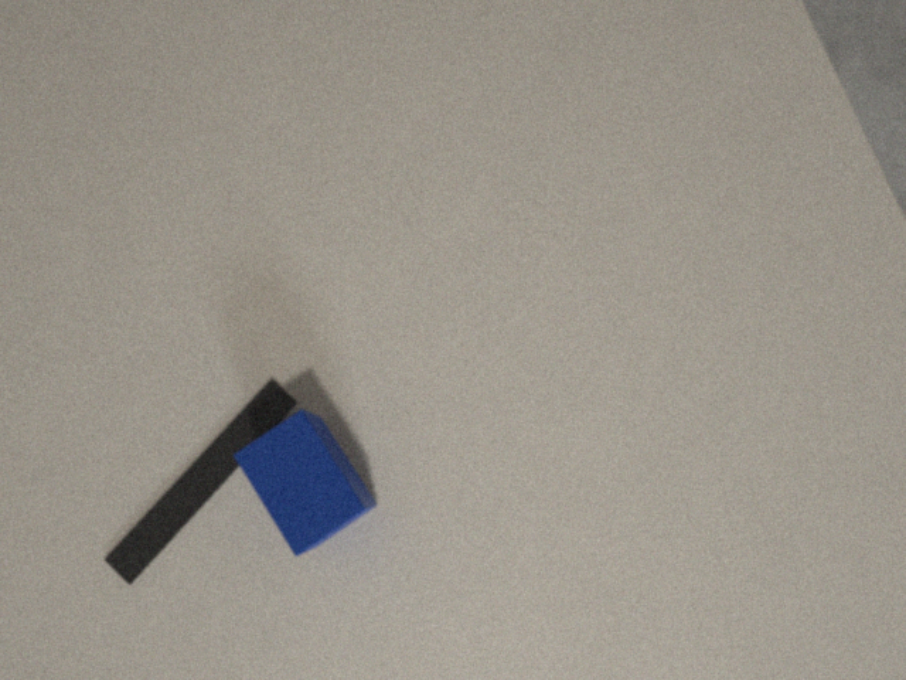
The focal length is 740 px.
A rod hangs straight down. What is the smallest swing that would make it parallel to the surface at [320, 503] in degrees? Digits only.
90

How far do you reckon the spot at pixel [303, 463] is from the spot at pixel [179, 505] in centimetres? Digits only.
11

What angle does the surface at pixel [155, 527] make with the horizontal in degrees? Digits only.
0

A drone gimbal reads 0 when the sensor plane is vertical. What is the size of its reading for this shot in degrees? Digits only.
79

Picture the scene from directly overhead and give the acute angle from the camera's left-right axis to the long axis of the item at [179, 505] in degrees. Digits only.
49

